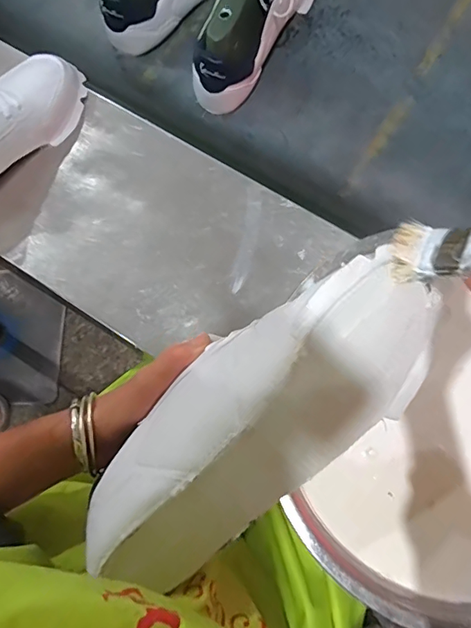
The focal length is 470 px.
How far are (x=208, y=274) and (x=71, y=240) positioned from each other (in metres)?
0.166

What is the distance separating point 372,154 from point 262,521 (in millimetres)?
451

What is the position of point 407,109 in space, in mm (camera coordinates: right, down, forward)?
(231, -275, 601)

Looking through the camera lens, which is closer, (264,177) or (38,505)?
(38,505)

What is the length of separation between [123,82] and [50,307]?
0.787 m

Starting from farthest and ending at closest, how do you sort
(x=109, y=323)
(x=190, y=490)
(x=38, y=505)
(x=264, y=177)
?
(x=264, y=177), (x=109, y=323), (x=38, y=505), (x=190, y=490)

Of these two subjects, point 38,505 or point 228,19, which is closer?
point 38,505

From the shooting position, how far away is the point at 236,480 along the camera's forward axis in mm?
312

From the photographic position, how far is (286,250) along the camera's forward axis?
52.8 centimetres

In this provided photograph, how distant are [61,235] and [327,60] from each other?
433 mm

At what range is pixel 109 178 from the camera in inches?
22.43

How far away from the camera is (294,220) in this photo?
1.752 feet

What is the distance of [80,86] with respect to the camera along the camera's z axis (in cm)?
57.5

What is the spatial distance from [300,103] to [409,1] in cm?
24.7

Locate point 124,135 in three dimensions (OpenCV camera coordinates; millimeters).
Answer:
(-141, -228, 581)

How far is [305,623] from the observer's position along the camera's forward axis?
419 millimetres

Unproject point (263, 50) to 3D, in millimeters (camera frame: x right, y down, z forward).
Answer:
(36, -340, 576)

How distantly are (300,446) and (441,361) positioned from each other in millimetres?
198

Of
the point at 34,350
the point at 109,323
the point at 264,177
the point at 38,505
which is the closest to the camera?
the point at 38,505

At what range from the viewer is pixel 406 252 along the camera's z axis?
0.293 metres

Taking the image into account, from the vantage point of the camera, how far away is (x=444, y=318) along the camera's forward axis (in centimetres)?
44.1

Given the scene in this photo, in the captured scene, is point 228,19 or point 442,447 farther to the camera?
point 228,19

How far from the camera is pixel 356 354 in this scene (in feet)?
0.983
